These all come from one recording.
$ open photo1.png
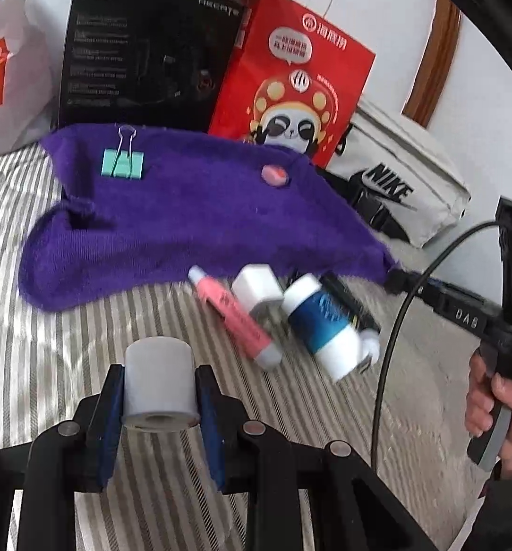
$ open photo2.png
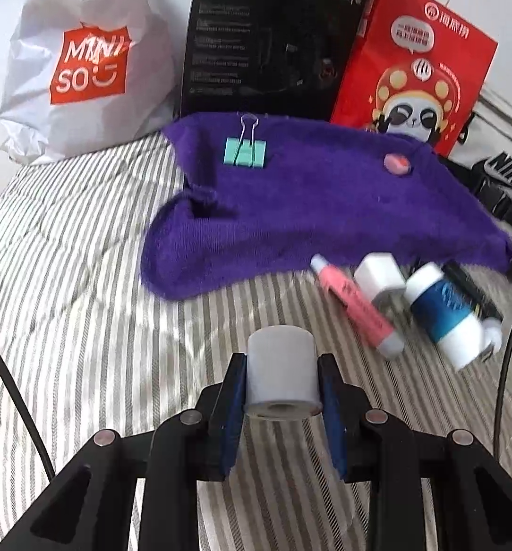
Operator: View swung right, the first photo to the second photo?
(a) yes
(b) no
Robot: (b)
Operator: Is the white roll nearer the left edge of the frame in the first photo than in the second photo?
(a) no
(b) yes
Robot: (b)
